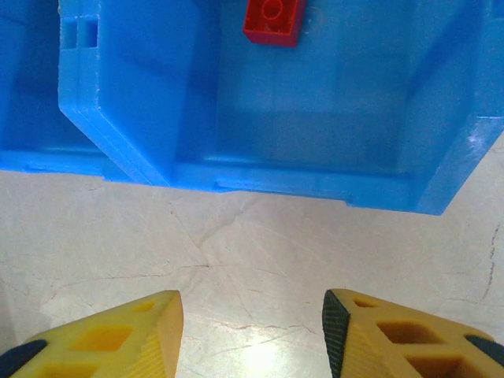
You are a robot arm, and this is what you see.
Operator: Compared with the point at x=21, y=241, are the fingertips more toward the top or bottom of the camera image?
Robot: bottom
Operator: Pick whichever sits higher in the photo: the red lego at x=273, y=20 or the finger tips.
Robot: the red lego at x=273, y=20
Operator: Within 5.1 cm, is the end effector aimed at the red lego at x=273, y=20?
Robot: nope
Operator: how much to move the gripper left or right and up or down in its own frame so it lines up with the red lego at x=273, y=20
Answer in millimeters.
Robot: 13 mm right and 83 mm up
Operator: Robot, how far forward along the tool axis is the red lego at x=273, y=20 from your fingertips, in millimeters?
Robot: 148 mm
